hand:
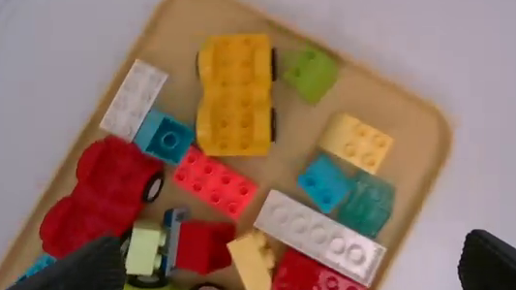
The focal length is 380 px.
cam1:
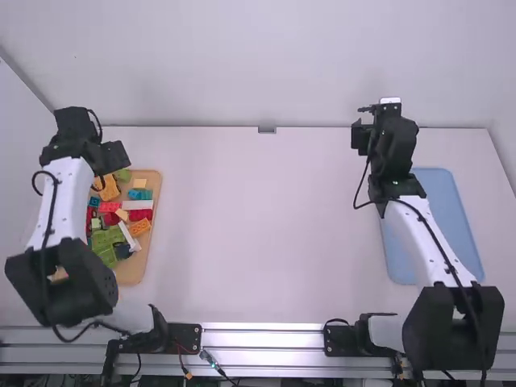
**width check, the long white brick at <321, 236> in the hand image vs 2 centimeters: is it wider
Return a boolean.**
true

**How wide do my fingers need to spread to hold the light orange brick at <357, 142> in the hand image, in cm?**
3.3 centimeters

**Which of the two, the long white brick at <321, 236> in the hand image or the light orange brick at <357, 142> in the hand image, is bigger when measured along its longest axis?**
the long white brick

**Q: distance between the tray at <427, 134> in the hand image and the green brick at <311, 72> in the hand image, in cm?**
10.9 centimeters

